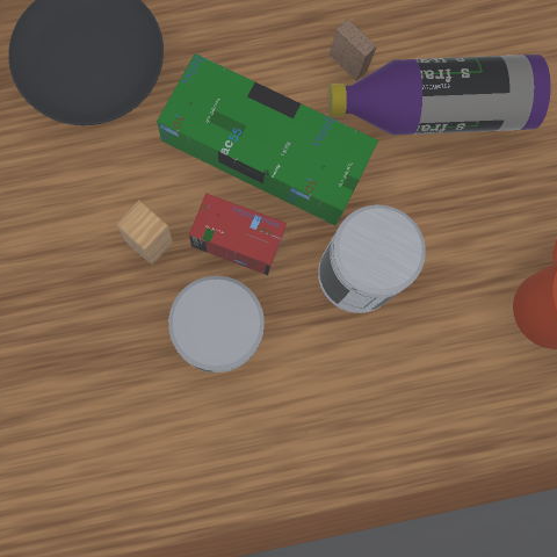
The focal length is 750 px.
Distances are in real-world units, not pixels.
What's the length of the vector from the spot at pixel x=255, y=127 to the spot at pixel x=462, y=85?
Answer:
187 mm
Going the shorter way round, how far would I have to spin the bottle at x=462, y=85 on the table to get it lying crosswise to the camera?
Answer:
3°
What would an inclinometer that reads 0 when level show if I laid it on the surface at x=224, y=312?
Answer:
0°
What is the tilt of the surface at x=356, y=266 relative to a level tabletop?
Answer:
0°
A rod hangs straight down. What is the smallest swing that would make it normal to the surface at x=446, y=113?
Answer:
51°
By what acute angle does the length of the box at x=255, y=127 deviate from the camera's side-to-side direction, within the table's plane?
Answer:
26°
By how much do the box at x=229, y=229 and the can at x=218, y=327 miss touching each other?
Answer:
20 mm
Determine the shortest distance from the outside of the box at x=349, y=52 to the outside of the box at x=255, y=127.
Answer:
68 mm
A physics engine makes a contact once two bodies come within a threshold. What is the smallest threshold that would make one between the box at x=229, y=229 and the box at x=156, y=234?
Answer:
18 mm
